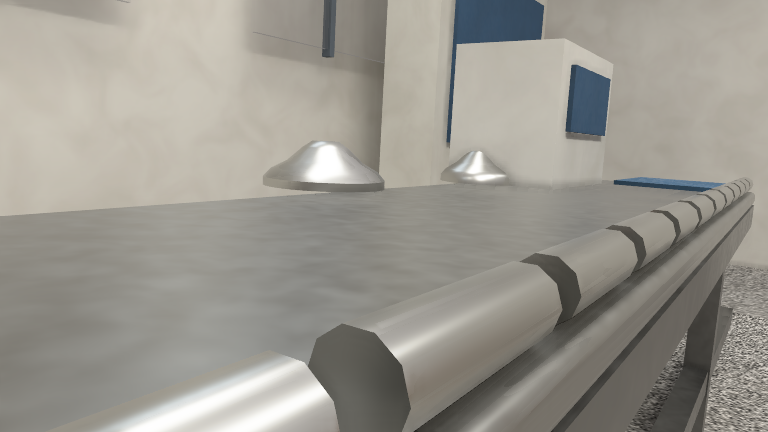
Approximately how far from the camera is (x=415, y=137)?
4.190m

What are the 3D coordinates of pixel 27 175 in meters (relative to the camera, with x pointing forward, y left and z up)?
(2.700, 1.655, 0.188)

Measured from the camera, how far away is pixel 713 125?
545.9 centimetres

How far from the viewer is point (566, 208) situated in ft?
5.045

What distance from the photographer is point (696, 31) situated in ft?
17.971

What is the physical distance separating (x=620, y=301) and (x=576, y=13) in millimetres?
6151

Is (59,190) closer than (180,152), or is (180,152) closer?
(59,190)

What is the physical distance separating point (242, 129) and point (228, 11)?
0.713 meters

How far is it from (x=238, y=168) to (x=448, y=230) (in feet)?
9.482

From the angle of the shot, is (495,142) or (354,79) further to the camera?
(354,79)

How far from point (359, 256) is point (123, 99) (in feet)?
8.856

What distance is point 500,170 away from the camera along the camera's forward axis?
2277mm

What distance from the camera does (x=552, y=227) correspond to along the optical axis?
116.2cm

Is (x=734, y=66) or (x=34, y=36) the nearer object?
(x=34, y=36)

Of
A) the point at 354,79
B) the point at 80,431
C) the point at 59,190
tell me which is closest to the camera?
the point at 80,431

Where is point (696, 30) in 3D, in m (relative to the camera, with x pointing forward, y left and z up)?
(5.477, -2.943, 1.747)

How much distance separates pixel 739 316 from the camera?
3.709 meters

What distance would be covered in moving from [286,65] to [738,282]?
393.5 cm

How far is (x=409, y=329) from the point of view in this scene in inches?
11.77

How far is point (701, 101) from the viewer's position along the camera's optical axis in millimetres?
5500

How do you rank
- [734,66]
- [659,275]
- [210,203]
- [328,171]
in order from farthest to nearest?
[734,66], [328,171], [210,203], [659,275]

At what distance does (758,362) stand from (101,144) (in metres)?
3.484

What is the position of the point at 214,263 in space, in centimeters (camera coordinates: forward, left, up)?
(69.8, 20.3, -5.7)
